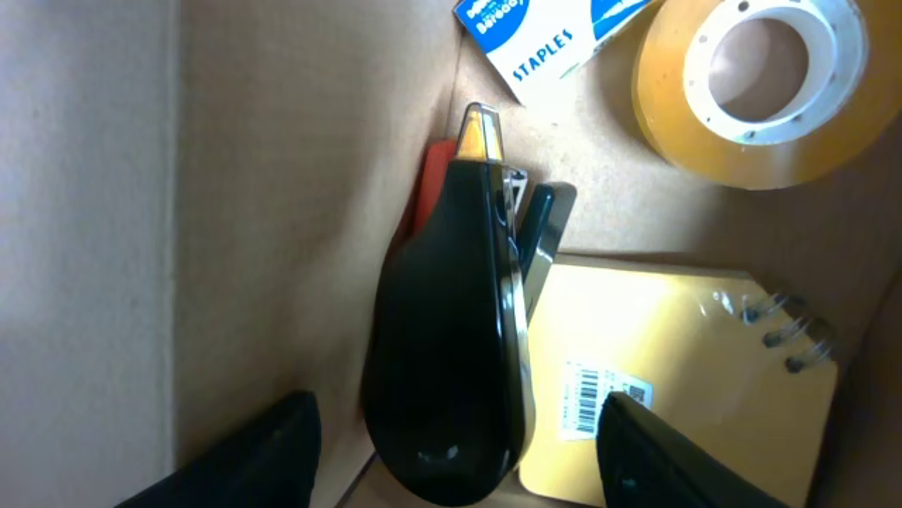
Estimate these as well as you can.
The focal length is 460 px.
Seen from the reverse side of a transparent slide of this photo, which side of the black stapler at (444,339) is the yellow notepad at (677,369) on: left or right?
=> left
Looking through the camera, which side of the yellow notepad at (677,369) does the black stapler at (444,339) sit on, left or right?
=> left
